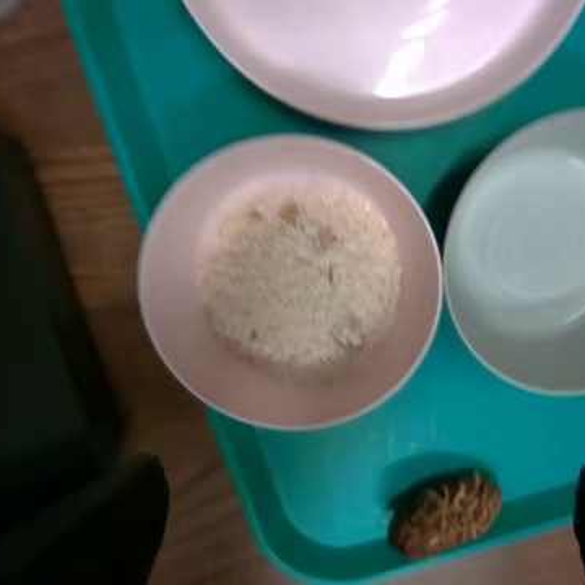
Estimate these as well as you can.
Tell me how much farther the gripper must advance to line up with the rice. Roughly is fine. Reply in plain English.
Depth-wise, along the approach, the rice lies in front of the fingers by 150 mm.
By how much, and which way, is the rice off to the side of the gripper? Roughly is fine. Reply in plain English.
Laterally, the rice lies away from the gripper tips by 32 mm to the left.
